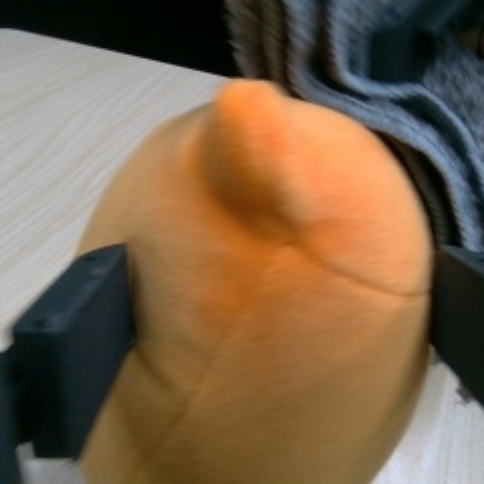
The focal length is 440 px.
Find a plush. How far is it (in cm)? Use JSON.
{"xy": [261, 206], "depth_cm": 7.9}
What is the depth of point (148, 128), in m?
0.372
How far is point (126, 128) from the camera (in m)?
0.368
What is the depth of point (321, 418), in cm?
8.1
